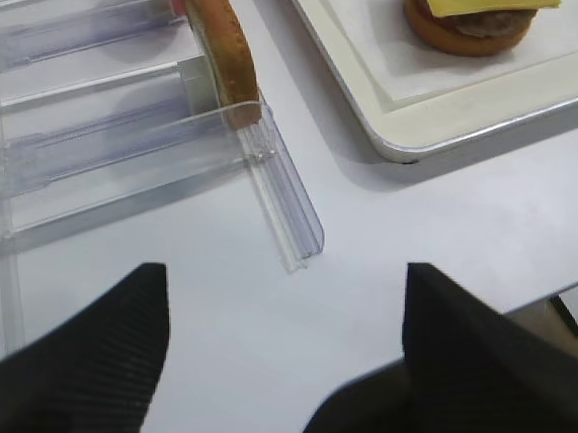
What is the distance between the camera and the spot at pixel x=229, y=379 in centimeters?

26.2

At what distance from the camera does the spot at pixel x=400, y=233 appear in centimeters?

29.9

Quick one: the spot at pixel x=531, y=82 or the spot at pixel x=445, y=368, which is farther out from the camera?

spot at pixel x=531, y=82

Tell me the distance from the camera to the spot at pixel x=438, y=261. Report lengths in centimeters.

29.1

Can you tell how far the spot at pixel x=410, y=294 is from the camera in centimeters?

11.5

